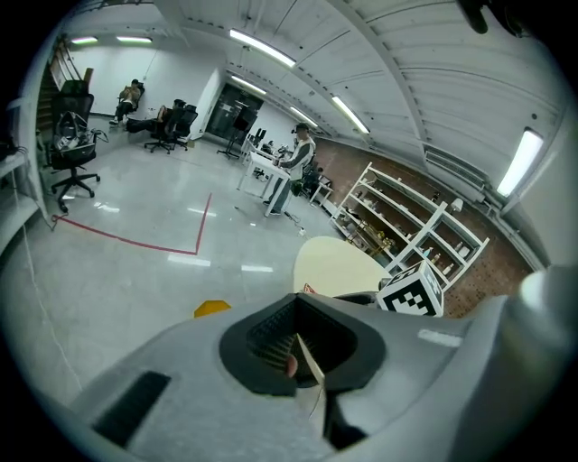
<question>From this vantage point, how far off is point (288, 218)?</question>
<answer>262.2 centimeters.</answer>
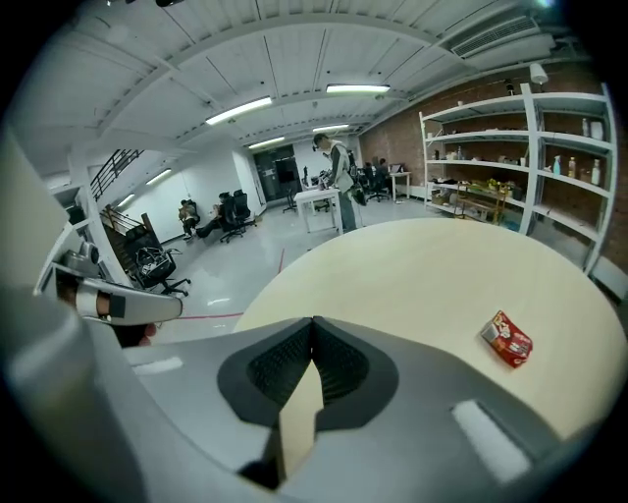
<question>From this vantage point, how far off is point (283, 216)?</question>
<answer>458.4 centimeters.</answer>
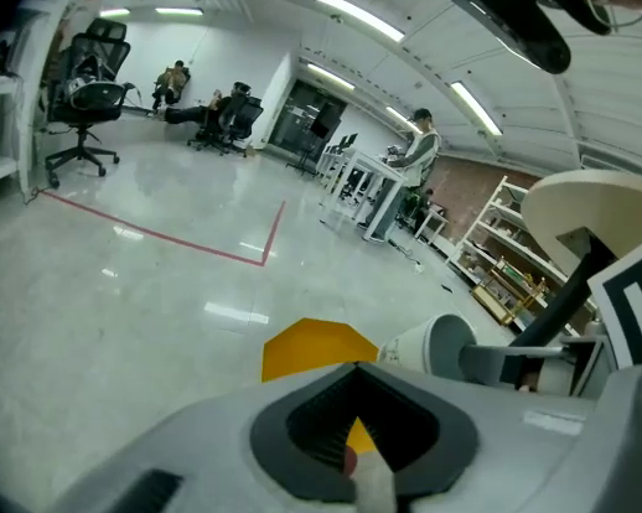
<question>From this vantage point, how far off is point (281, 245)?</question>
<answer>111.6 centimeters.</answer>
